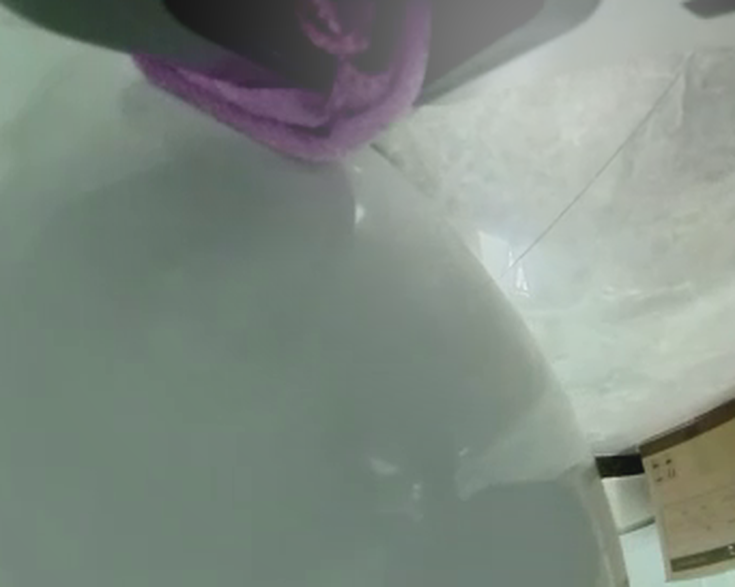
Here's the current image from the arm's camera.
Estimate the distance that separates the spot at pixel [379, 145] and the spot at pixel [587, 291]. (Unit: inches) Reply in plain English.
The spot at pixel [587, 291] lies at a distance from the spot at pixel [379, 145] of about 11.5 inches.
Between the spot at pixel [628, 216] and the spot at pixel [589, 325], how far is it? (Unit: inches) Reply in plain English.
The Euclidean distance from the spot at pixel [589, 325] to the spot at pixel [628, 216] measures 7.3 inches.
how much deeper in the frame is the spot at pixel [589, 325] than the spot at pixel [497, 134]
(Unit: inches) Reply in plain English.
From the viewpoint, the spot at pixel [589, 325] is farther than the spot at pixel [497, 134] by approximately 7.0 inches.
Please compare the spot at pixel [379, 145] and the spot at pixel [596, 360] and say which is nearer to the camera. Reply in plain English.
Looking at the spot at pixel [379, 145] and the spot at pixel [596, 360], the camera sits closer to the spot at pixel [379, 145].
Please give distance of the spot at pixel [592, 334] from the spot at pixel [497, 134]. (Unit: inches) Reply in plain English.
In the real scene, the spot at pixel [592, 334] and the spot at pixel [497, 134] are separated by 13.4 inches, point to point.
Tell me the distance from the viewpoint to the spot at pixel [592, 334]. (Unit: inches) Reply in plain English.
The range from the camera to the spot at pixel [592, 334] is 15.7 inches.
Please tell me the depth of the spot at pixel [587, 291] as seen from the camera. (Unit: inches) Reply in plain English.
Seen from the camera, the spot at pixel [587, 291] lies at a depth of 13.1 inches.
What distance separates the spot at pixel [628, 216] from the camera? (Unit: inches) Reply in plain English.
The image puts the spot at pixel [628, 216] at a depth of 9.8 inches.
